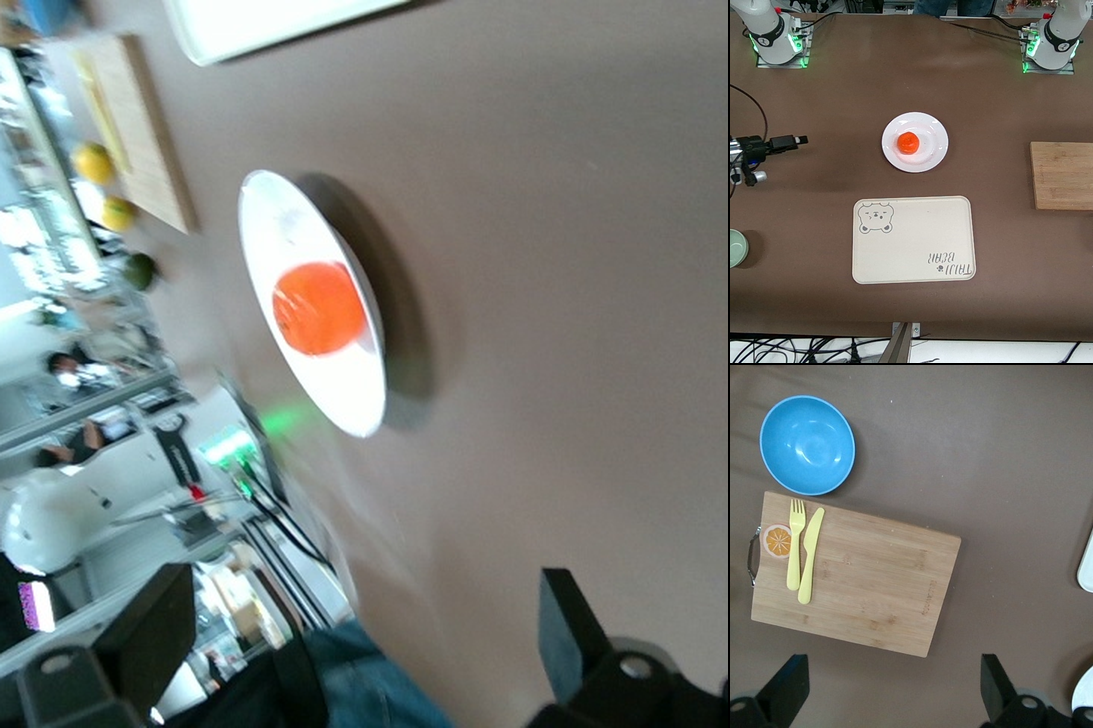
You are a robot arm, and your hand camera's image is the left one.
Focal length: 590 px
The separation between the fingertips and the plate located at x=354, y=391 measures 32.3 cm.
You point straight at the orange located at x=319, y=308 after moving 5.0 cm left and 7.1 cm up.
Only counting the approach direction, the orange located at x=319, y=308 is forward of the fingertip plane by 25.6 cm.
